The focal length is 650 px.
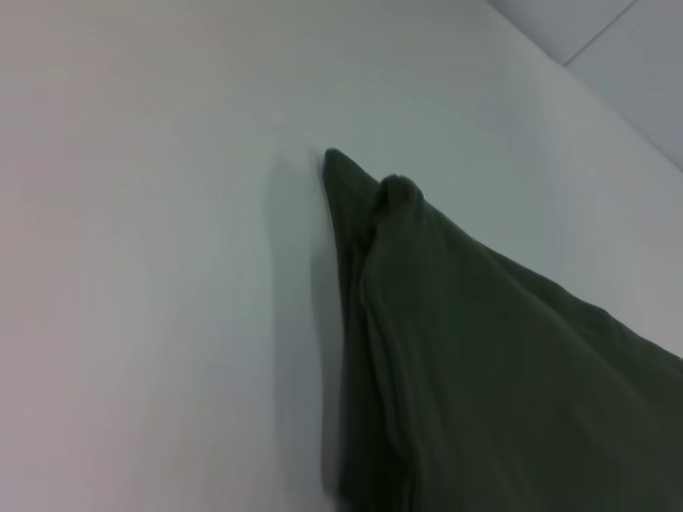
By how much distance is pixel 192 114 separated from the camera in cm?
28.3

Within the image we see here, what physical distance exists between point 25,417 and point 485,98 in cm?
50.3

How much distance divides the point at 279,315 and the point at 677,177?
0.916 meters

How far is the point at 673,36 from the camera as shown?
0.878 metres

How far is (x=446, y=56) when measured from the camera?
1.907ft

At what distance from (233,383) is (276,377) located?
0.74 inches

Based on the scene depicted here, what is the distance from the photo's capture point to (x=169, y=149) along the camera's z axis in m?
0.258

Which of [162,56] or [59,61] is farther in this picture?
[162,56]

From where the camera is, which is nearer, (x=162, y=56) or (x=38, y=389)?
(x=38, y=389)

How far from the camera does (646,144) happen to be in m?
0.977

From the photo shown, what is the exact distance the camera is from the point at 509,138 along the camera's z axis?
558 millimetres

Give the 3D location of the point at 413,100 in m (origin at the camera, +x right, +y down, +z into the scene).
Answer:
(0.056, -0.113, 0.464)

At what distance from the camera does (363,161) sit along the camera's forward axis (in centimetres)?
35.8

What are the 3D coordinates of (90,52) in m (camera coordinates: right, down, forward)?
(-0.098, -0.083, 0.262)

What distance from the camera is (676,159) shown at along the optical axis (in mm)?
1037

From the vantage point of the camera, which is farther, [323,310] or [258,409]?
[323,310]

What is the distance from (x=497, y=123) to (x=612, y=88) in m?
0.475

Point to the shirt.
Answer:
[502,373]
